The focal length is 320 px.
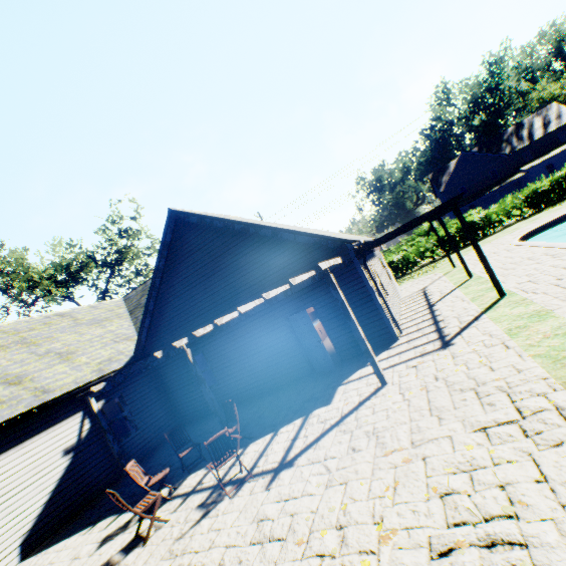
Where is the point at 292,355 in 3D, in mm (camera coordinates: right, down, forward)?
(336, 2674, 11613)

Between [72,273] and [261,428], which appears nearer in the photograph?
[261,428]

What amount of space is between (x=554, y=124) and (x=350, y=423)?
67289 millimetres

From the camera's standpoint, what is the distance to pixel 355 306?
1060cm

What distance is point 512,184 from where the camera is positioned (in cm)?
5433

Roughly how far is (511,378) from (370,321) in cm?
538

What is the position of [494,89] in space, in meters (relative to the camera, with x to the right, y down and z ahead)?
(40.66, -37.09, 64.02)

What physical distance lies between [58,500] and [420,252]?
2688 cm

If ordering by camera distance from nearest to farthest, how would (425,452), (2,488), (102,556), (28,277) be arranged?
(425,452) < (102,556) < (2,488) < (28,277)

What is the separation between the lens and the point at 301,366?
11549 millimetres

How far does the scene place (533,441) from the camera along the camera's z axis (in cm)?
376

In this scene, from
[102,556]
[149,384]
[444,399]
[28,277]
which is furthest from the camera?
[28,277]

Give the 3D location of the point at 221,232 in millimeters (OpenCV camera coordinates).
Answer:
(-2306, -1857, 11977)

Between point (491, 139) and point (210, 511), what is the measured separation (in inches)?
2812

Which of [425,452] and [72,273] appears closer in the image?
[425,452]

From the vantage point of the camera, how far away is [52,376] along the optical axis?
11.1 meters

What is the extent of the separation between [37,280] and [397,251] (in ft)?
137

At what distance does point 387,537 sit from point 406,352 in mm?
5854

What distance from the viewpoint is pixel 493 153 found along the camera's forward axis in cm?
5613

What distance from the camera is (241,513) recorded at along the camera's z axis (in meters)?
5.22

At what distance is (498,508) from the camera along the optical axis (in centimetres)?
316

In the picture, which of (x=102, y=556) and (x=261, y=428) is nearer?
(x=102, y=556)

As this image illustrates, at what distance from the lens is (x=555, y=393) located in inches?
172
